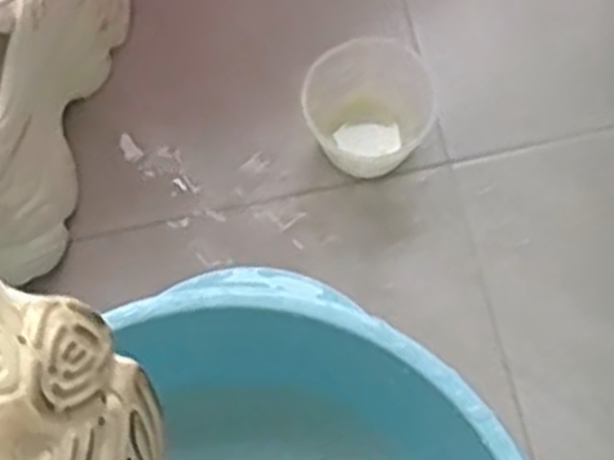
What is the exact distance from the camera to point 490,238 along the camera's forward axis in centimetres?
58.5

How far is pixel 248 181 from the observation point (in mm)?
604

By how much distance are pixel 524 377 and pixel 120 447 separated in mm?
296

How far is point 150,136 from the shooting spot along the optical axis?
611 mm

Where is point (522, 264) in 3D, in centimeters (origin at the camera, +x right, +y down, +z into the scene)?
(12.6, 2.0, 57.7)

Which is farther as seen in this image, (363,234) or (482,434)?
(363,234)

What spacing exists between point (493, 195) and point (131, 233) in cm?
21.9

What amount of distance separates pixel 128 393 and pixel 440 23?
395 mm

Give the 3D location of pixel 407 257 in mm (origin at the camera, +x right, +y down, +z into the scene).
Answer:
(60, 17, 587)

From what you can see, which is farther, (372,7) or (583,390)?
(372,7)

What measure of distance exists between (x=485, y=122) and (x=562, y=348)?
0.494 ft

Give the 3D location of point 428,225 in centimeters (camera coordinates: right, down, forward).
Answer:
(7.3, -0.3, 59.3)

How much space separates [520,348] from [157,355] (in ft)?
0.690

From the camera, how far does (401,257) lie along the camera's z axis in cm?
58.7

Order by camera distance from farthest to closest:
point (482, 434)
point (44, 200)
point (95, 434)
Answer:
point (44, 200) > point (482, 434) > point (95, 434)

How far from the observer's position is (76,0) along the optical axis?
56.7 cm

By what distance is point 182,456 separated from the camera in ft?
1.666

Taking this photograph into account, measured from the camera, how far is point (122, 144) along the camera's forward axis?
1.990 ft

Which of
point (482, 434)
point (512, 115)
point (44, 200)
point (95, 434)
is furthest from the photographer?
point (512, 115)

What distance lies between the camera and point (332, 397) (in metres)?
0.497

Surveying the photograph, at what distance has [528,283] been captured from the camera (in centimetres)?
57.2

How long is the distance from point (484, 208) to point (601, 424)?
14.1 cm

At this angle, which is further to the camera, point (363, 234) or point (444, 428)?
point (363, 234)
